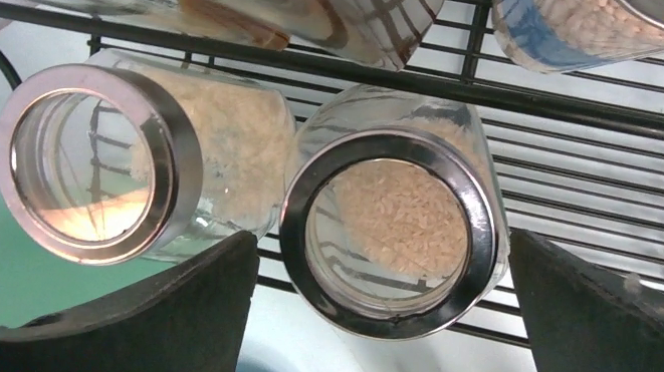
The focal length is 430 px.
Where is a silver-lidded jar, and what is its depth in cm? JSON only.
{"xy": [142, 142], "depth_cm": 13.8}
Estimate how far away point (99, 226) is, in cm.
14.8
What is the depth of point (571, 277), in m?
0.100
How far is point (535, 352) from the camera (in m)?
0.124
